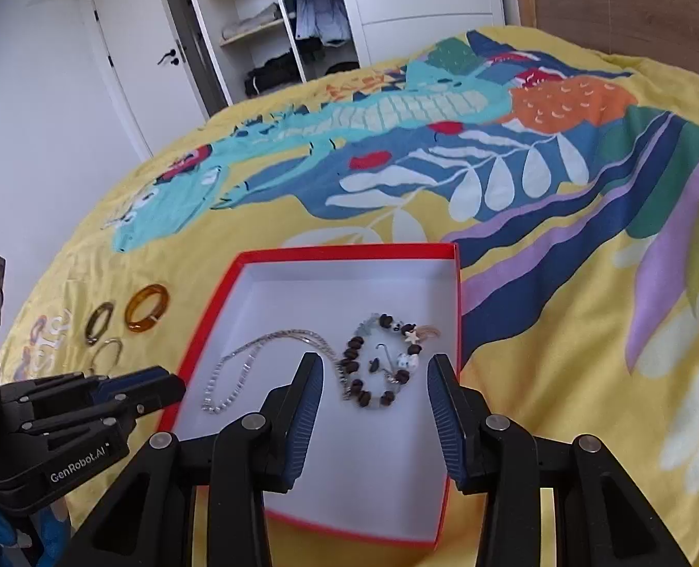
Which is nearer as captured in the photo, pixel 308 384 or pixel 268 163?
pixel 308 384

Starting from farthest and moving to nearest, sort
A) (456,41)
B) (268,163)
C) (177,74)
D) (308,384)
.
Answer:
(177,74) → (456,41) → (268,163) → (308,384)

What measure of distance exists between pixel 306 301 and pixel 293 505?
17.2 centimetres

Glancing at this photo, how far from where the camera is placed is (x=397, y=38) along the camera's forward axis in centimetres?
111.5

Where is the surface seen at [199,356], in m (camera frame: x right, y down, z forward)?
(-0.128, 0.062, 0.244)

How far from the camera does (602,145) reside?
270 mm

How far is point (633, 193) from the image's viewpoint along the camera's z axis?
0.223m

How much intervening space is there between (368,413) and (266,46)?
1946 mm

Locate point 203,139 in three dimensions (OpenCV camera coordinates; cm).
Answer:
(-48.1, -46.1, 87.4)

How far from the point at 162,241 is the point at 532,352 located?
1.723ft

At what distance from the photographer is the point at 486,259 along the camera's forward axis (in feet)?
0.839

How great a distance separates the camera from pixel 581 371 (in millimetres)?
152

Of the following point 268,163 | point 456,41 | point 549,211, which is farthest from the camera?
point 456,41

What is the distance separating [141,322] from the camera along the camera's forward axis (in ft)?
1.095

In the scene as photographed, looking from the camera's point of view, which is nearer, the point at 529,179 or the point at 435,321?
the point at 435,321

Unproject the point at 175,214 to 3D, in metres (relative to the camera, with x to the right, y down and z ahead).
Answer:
(-0.325, -0.126, 0.518)

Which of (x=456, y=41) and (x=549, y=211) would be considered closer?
(x=549, y=211)

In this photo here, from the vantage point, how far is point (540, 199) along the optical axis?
0.904ft

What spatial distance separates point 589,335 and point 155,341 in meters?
0.405

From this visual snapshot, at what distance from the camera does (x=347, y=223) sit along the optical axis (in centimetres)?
34.0

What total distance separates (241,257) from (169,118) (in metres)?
2.071

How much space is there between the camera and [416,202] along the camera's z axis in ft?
1.079

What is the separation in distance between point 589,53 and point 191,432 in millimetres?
968
